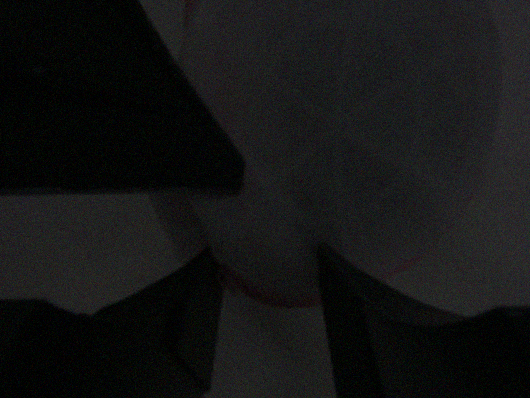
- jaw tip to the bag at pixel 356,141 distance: 2.3 in.
